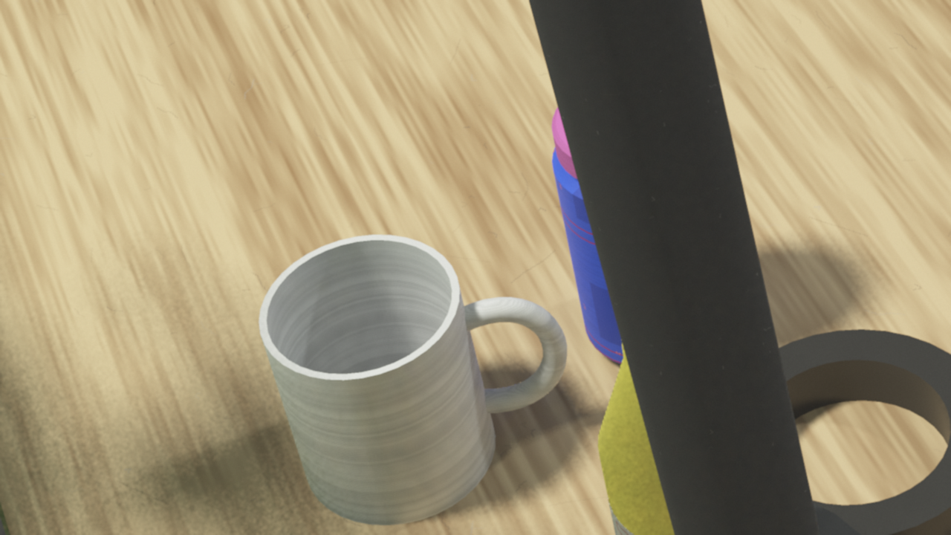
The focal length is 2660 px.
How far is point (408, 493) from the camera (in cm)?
106.0
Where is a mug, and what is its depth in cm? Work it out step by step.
Pixel: (406, 408)
Edges: (274, 281), (493, 453)
Span in pixels = √((493 − 274)² + (453 − 281)²) = 278 px
Physical span ≈ 11.4 cm
Distance from the camera = focal length × physical span ÷ span in pixels = 2660 × 11.4 ÷ 278 = 109.1 cm
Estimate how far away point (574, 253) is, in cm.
108.1
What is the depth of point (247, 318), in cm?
117.4
